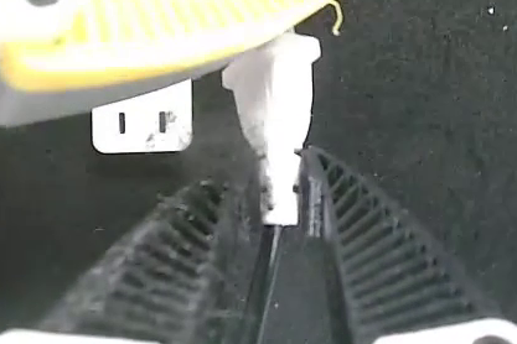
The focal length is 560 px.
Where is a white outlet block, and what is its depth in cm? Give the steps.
Position in the image: (151, 123)
Opposite edges: (92, 116), (191, 116)
Span in pixels = 191 - 92 = 99 px
True span ≈ 2.9 cm
Distance from the camera = focal length × true span / span in pixels = 560 × 2.9 / 99 = 16.4 cm
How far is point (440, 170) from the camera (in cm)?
21.3
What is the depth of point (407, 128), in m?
0.21
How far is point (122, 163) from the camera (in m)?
0.19
